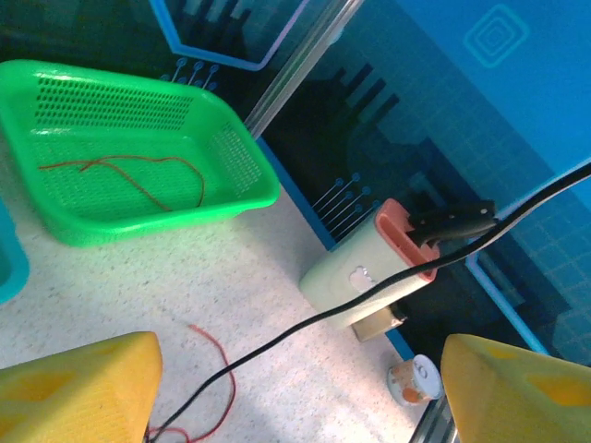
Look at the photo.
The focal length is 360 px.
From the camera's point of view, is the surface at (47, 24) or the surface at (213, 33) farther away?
The surface at (213, 33) lies farther out.
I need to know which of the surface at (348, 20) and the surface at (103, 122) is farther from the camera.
The surface at (348, 20) is further.
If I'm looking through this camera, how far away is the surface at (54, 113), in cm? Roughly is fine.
The surface at (54, 113) sits about 50 cm away.
